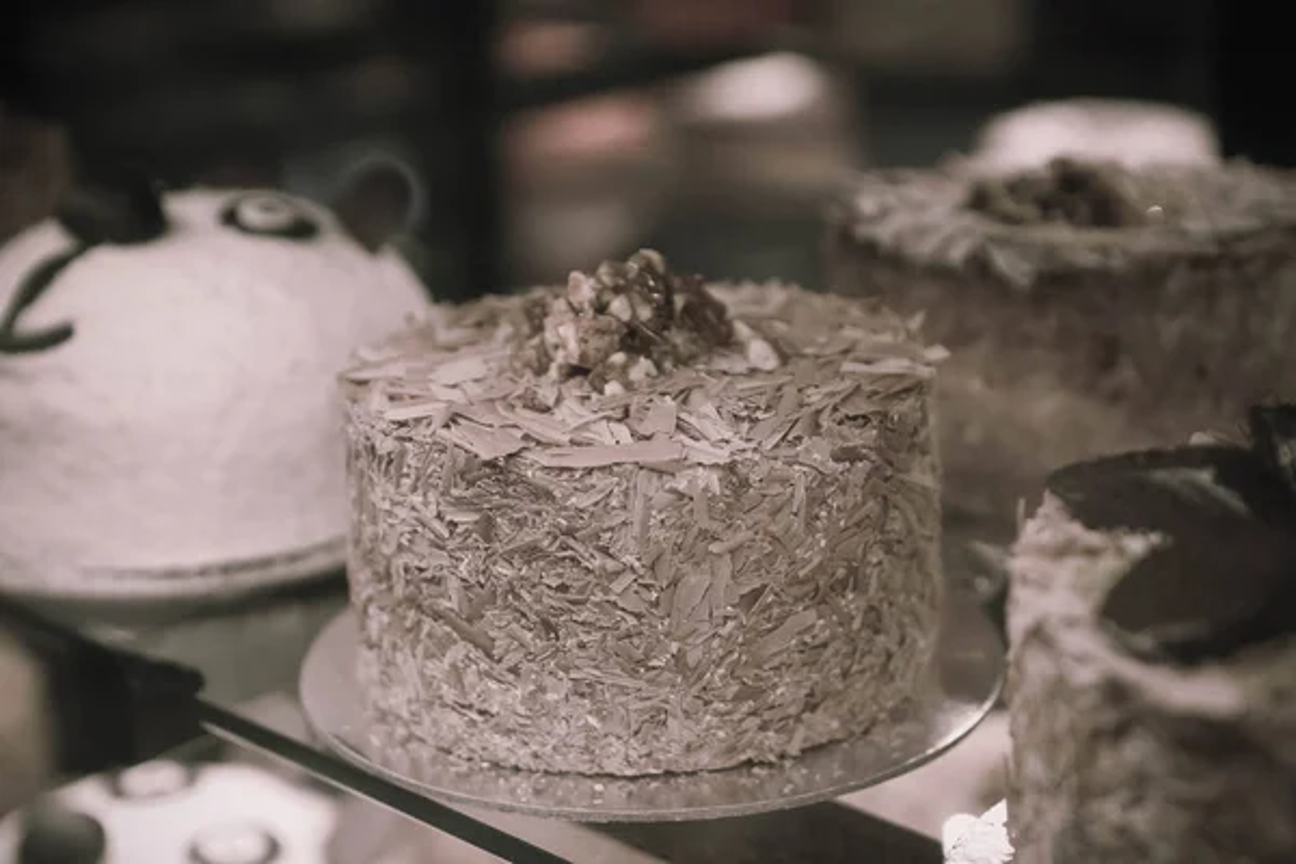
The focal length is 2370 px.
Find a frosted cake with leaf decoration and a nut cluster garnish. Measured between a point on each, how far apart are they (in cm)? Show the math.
Frosted cake with leaf decoration: at (642, 525), depth: about 68.5 cm
Nut cluster garnish: at (631, 327), depth: about 73.5 cm
Gap across the image: about 6.0 cm
Depth gap = 73.5 - 68.5 = 5.0 cm
Total distance = sqrt(gap across the image^2 + depth gap^2) = sqrt(6.0^2 + 5.0^2) = 7.8 cm
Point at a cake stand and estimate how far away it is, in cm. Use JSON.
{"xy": [683, 791], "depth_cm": 70.6}
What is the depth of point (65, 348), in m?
0.860
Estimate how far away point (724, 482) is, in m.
0.685
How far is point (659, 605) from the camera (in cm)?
69.2
